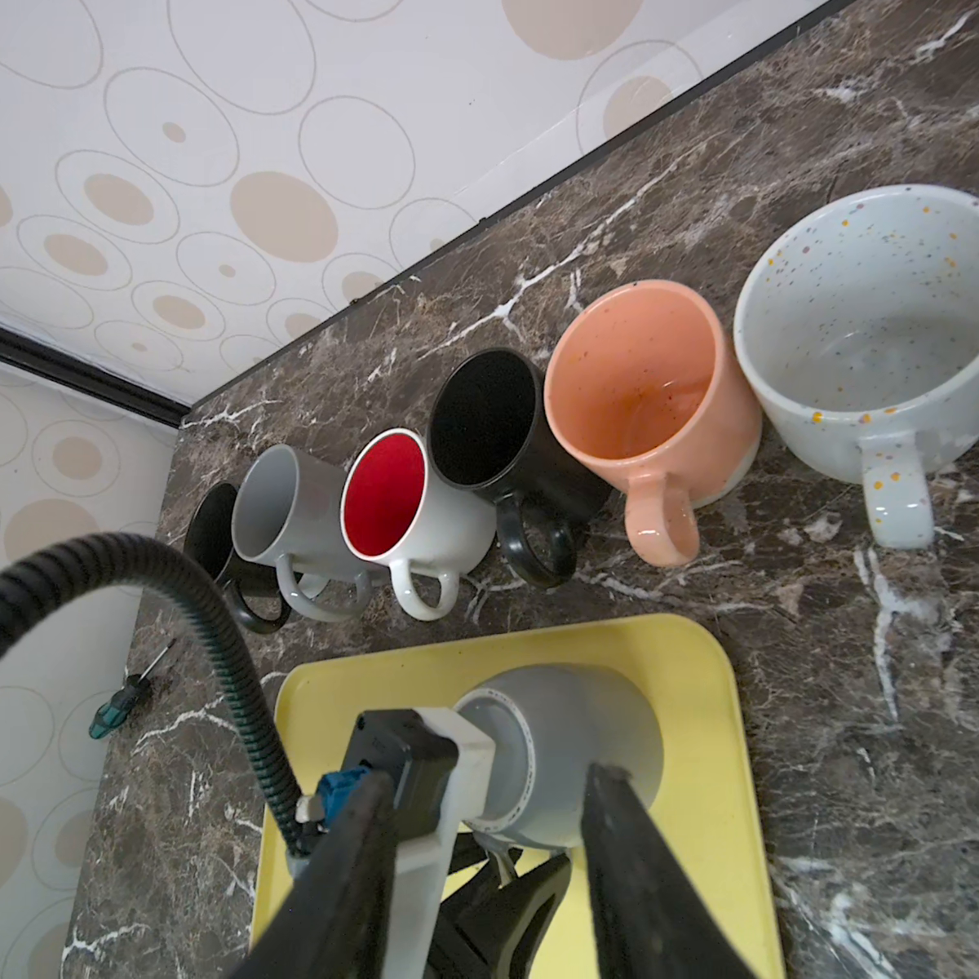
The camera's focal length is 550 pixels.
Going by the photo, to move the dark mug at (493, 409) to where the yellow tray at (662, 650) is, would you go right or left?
right
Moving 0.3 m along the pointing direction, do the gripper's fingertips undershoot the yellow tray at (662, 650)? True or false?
False.
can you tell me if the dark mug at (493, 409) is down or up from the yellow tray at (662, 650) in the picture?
up
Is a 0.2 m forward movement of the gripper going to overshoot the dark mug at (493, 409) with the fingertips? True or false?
False.
